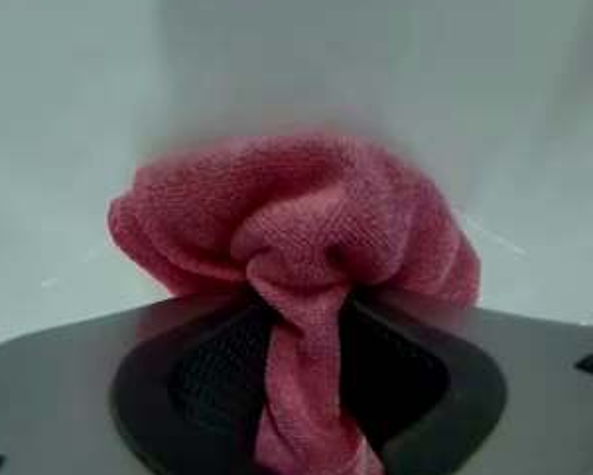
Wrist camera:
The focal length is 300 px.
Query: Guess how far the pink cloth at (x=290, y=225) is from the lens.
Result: The depth is 8.4 cm.
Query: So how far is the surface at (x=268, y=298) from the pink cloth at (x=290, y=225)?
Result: I get 2.6 cm.
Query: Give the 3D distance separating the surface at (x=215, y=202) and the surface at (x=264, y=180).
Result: Around 1.8 cm.
